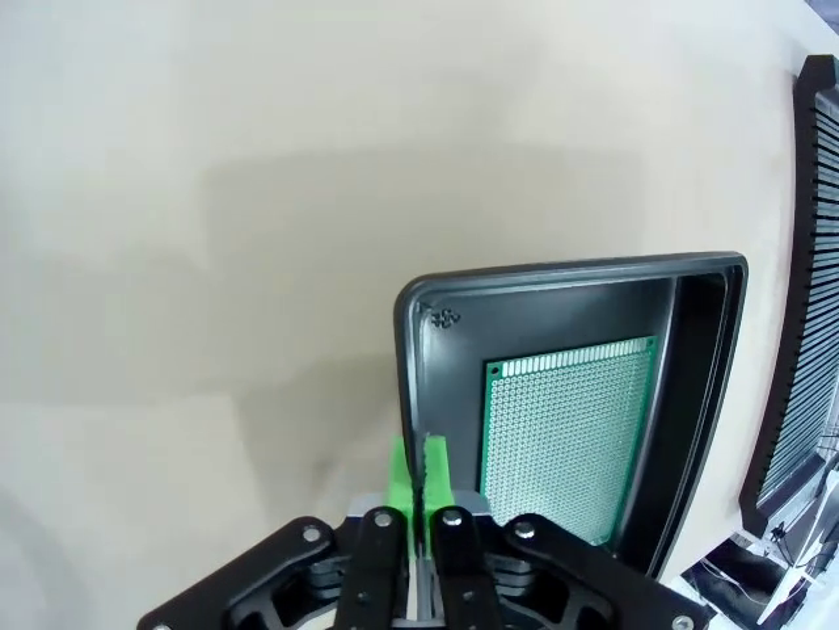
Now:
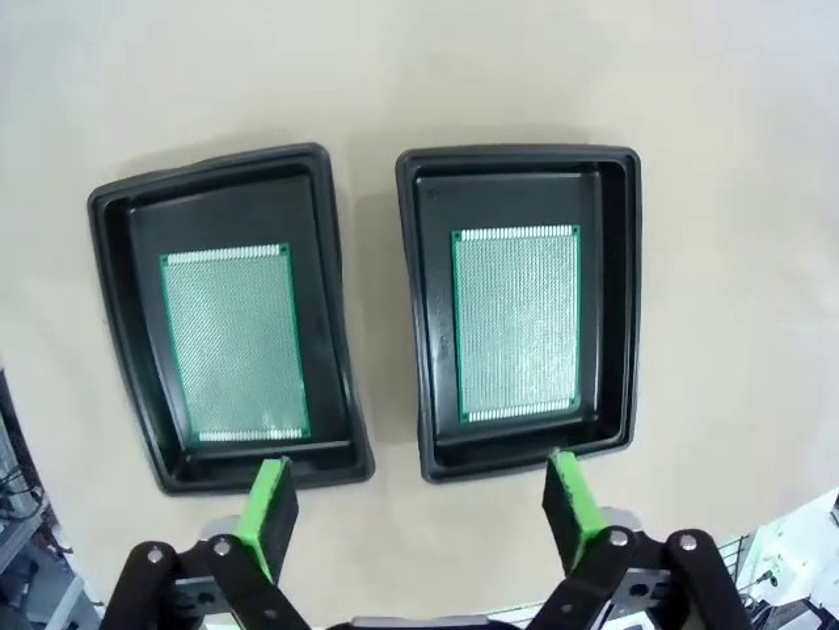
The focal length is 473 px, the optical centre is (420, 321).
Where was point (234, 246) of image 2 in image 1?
out of view
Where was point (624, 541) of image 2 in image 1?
on the gripper
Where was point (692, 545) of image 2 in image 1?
on the gripper
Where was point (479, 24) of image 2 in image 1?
out of view
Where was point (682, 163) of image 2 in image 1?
[214, 276]
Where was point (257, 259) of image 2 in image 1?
out of view
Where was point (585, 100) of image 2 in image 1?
[20, 213]
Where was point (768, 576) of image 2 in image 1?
out of view
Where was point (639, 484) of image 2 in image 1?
out of view
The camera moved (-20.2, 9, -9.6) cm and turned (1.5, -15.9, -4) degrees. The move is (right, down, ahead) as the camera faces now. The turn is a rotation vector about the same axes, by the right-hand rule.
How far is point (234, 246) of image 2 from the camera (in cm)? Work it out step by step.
Match in image 1: out of view, so can't triangulate
Depth ~ 25.1 cm
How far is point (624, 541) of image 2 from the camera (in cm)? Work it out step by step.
Match in image 1: it moves with the camera, so can't triangulate
Depth ~ 10.2 cm
